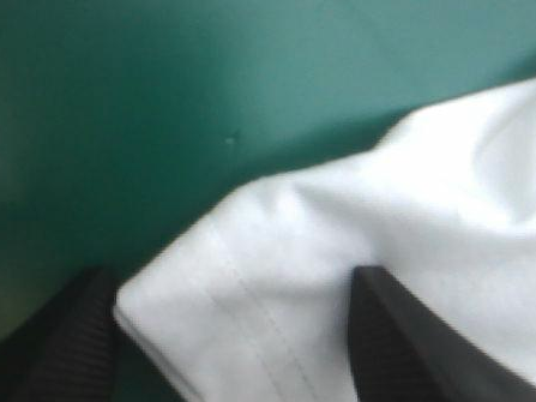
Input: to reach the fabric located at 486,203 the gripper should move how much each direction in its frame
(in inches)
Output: 2 to the right, then 1 up, then 0 forward
